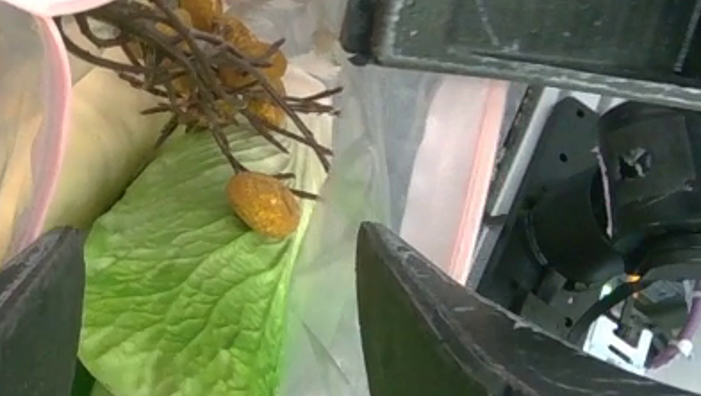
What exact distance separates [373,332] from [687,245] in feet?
0.983

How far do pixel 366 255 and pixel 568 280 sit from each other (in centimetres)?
37.1

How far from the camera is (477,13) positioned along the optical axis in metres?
0.127

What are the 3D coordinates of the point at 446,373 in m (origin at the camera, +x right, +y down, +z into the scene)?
(0.010, 0.020, 0.092)

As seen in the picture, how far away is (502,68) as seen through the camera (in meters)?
0.133

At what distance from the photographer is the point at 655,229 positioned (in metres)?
0.393

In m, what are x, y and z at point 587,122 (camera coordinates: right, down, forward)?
(0.153, -0.051, 0.536)

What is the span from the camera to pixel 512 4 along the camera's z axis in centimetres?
13.1

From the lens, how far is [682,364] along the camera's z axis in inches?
20.68

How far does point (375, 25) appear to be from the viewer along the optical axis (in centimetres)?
12.1

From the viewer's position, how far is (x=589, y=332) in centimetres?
50.1

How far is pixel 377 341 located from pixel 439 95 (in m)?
0.046

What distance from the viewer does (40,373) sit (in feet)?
0.349

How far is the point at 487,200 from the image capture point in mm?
491

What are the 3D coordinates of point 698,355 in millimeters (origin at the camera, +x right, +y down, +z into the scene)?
(216, 98, 533)
